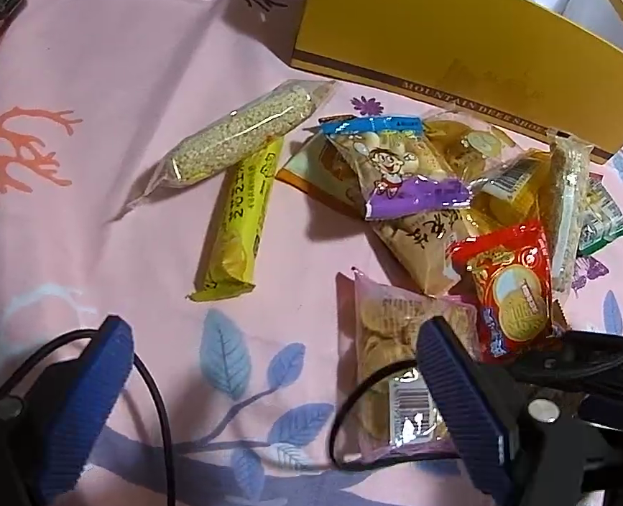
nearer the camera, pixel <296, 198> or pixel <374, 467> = pixel <374, 467>
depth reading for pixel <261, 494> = 19.4 centimetres
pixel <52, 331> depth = 18.7 centimetres
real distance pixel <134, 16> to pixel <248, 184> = 20.5 centimetres
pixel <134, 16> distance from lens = 30.9 centimetres
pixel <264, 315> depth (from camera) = 23.4 centimetres
